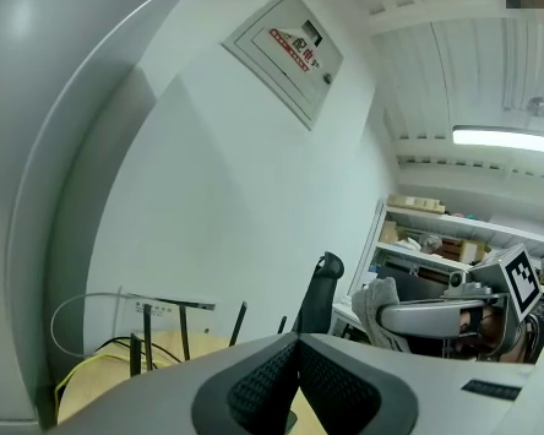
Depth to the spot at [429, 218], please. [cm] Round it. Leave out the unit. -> 161
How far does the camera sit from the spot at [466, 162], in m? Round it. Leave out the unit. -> 1.85
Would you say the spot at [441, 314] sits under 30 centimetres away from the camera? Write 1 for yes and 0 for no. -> 1
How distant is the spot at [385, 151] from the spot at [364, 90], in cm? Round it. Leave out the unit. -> 123
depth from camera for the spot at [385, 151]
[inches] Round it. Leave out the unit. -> 80
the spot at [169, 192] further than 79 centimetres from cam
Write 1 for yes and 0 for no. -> 0
